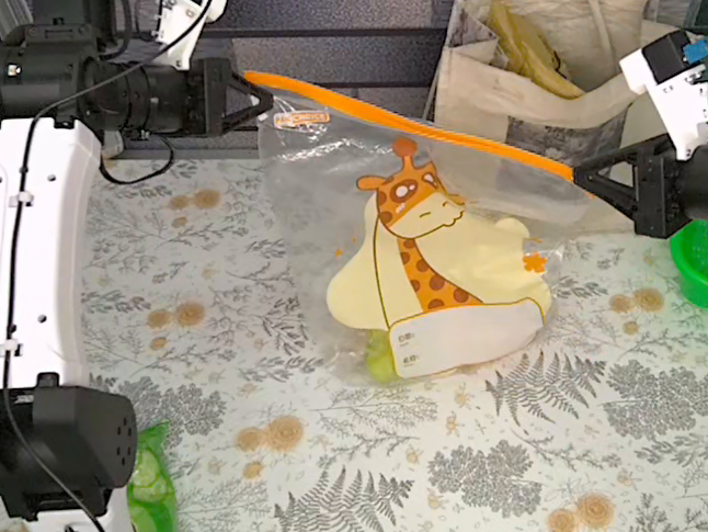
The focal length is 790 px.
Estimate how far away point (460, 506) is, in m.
0.894
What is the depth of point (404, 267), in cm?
90.9
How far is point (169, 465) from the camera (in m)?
0.923
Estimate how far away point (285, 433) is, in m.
0.946
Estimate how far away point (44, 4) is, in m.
0.595
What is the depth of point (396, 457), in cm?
92.8
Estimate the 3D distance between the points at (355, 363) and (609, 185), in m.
0.441
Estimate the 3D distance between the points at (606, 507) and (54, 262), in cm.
65.8
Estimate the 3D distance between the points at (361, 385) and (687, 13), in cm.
67.1
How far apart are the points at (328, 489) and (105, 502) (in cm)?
38.0
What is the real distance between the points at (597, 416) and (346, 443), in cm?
30.3
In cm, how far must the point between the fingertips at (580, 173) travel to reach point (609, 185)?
2.8
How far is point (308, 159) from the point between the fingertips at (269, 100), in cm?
7.3
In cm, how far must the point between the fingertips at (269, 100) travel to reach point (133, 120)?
15.2
